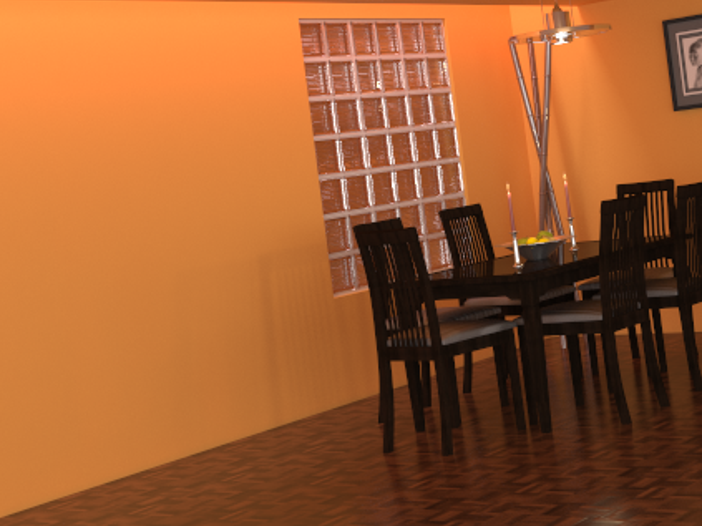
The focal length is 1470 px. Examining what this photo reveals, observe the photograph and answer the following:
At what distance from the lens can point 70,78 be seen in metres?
5.53

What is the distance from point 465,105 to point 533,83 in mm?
399

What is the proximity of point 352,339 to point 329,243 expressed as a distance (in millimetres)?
443

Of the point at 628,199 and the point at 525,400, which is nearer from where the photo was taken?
the point at 628,199

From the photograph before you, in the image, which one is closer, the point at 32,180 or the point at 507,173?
the point at 32,180

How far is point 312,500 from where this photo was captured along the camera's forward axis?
4780mm

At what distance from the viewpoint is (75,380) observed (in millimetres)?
5494

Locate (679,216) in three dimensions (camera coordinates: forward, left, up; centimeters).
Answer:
(565, -128, 18)

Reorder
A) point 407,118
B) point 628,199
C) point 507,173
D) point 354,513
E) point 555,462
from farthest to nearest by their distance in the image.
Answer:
point 507,173, point 407,118, point 628,199, point 555,462, point 354,513

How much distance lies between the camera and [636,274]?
17.8 ft

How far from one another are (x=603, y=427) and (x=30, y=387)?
202 centimetres

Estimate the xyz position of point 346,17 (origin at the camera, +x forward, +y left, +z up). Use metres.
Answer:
(6.73, 0.02, 1.13)

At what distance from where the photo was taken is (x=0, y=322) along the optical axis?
527cm

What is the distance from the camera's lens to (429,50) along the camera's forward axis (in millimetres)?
7211

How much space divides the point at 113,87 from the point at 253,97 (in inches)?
29.3

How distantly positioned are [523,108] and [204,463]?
9.82 ft

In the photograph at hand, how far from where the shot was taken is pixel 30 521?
5093mm

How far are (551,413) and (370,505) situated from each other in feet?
4.21

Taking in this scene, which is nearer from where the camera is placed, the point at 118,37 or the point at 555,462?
the point at 555,462

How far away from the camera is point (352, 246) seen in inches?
264

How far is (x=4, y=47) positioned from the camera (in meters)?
5.32

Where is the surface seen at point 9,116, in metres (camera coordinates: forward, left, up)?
(5.32, 1.21, 0.52)

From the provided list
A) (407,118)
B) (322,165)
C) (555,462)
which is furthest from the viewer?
(407,118)
